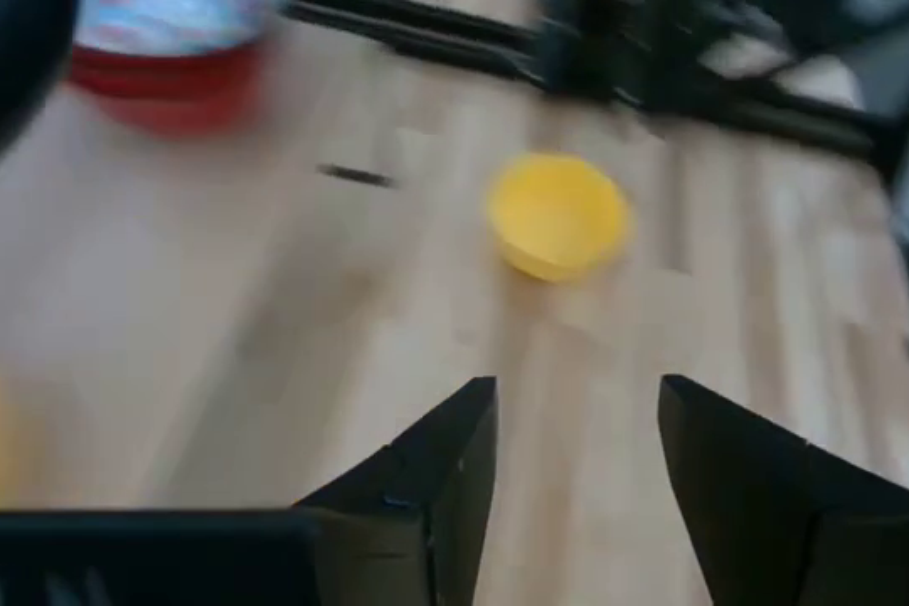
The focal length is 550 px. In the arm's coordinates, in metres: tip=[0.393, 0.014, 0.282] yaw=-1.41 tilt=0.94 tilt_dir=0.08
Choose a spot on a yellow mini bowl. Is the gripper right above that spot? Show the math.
Yellow mini bowl: pixel (558, 207)
Spot straight below the gripper: (503, 587)
Error right in the image ≈ 0.040 m
Error up in the image ≈ 0.317 m
Image right, in the arm's axes = (cos(yaw), sin(yaw)) = (cos(-1.41), sin(-1.41)) = (0.160, -0.987)
Image up, in the arm's axes = (-sin(yaw), cos(yaw)) = (0.987, 0.160)
Move = error right × image right + error up × image up = 0.040 × (0.160, -0.987) + 0.317 × (0.987, 0.160) = (0.319, 0.011) m
New position = tip + move = (0.393, 0.014) + (0.319, 0.011) = (0.712, 0.025) m
Distance to move = √(0.319² + 0.011²) = 0.319 m
Lined up (within 0.02 m)? 0.319 ≥ 0.02, so no
